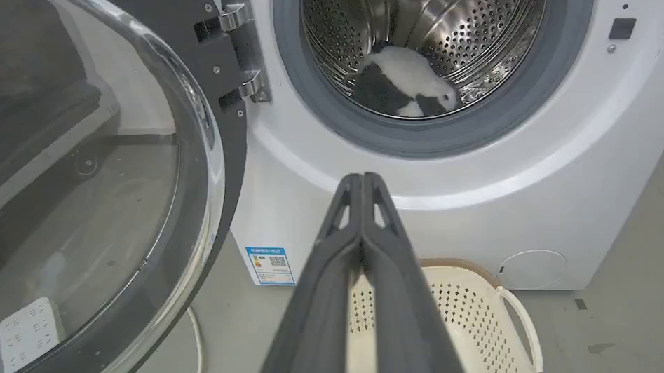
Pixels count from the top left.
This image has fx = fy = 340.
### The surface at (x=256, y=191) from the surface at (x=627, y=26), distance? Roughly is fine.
roughly 50 centimeters

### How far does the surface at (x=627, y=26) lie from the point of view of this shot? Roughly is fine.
roughly 32 centimeters

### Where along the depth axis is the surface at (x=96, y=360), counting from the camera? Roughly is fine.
roughly 31 centimeters

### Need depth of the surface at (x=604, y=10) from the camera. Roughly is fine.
roughly 32 centimeters

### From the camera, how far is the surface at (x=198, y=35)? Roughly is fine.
roughly 34 centimeters

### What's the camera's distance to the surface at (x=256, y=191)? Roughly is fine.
roughly 52 centimeters

